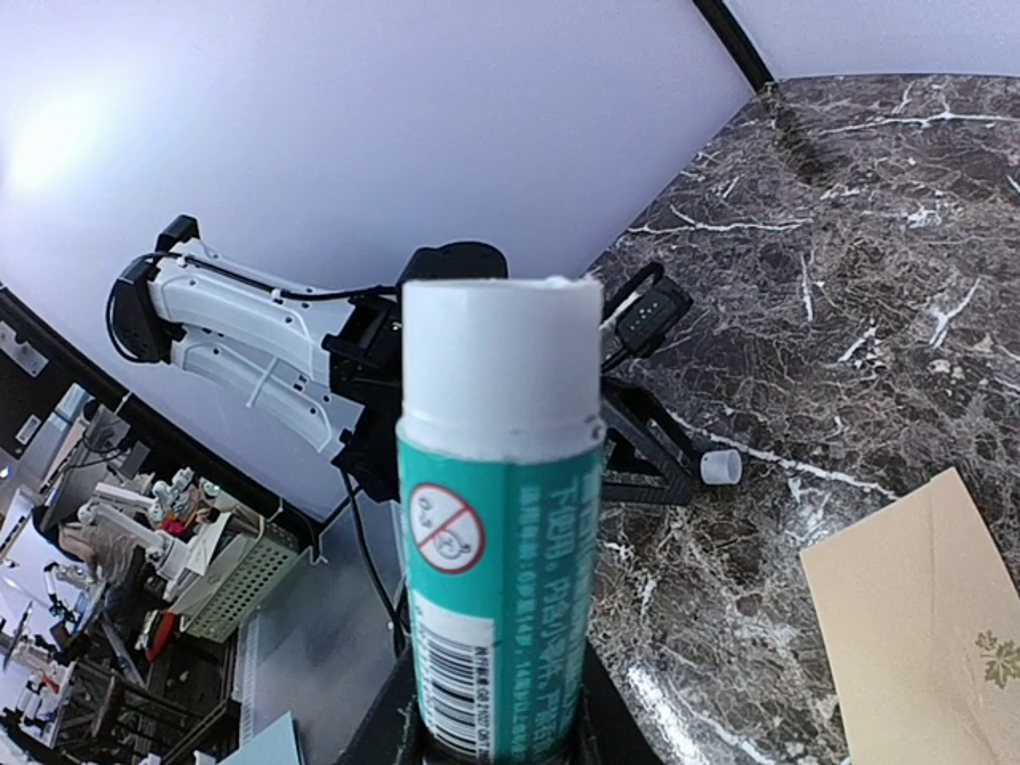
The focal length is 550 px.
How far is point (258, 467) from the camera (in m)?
0.749
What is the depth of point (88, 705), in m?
1.946
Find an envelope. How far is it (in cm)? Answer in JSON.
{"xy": [912, 585], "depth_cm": 21.8}
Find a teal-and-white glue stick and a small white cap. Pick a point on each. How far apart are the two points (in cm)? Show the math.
Teal-and-white glue stick: at (501, 431), depth ≈ 5.1 cm
Small white cap: at (501, 354), depth ≈ 5.0 cm
Offset across the image ≈ 0.7 cm
Depth offset = 5.1 − 5.0 = 0.1 cm
Straight-line distance = √(offset across the image² + depth offset²) = √(0.7² + 0.1²) = 0.7 cm
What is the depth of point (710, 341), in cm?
46.2
